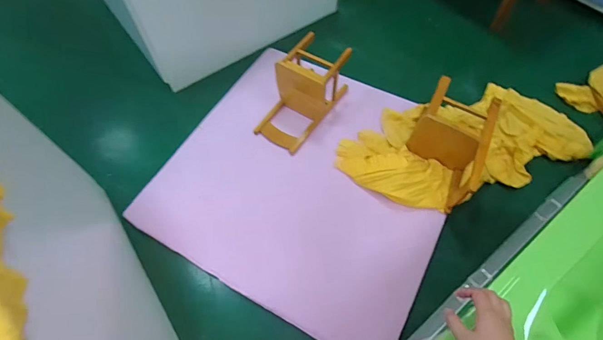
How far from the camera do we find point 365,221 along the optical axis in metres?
1.304

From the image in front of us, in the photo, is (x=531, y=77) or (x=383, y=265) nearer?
(x=383, y=265)

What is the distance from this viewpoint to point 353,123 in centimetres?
178.4

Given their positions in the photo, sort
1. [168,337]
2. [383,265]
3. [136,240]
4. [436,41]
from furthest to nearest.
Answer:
[436,41], [136,240], [168,337], [383,265]

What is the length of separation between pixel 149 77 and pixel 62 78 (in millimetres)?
490

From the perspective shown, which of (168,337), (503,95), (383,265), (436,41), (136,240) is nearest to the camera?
(383,265)

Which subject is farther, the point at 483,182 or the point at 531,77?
the point at 531,77

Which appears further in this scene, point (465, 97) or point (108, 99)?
point (108, 99)

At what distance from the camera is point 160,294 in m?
1.477

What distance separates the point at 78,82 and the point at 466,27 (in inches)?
94.09

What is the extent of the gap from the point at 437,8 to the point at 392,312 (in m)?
1.947

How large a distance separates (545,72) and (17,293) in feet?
7.709

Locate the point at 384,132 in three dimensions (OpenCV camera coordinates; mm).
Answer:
(415, -187, 1764)

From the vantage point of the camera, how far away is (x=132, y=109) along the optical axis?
7.430ft

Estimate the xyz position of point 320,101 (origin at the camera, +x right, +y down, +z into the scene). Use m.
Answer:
(0.091, -0.323, 1.673)

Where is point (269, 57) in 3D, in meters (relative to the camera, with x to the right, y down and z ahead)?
(-0.183, -0.655, 2.054)

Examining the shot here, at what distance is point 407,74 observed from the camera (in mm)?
2234

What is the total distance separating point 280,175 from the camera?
1602mm

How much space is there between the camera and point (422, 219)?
1417mm

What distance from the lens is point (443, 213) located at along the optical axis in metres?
1.531

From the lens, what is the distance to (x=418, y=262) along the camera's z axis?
1390 millimetres

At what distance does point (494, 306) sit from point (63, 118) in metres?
2.465

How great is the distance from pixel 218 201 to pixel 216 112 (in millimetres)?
580
